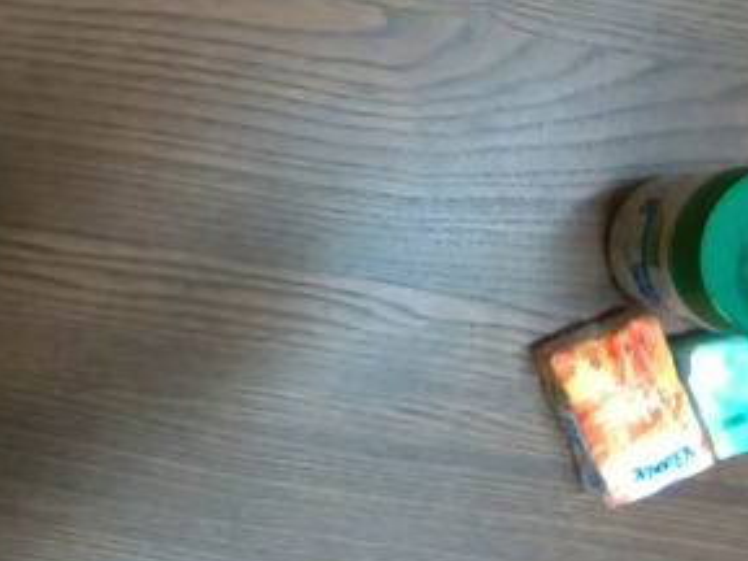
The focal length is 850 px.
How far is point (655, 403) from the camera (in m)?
0.36
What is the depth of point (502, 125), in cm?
38.5
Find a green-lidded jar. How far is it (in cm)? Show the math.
Position in the image: (738, 242)
Edges: (737, 170), (737, 331)
Span in pixels = 331 - 170 = 161 px
Real span ≈ 5.9 cm
Distance = focal length · real span / span in pixels = 850 · 5.9 / 161 = 31.1 cm
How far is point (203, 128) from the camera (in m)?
0.38
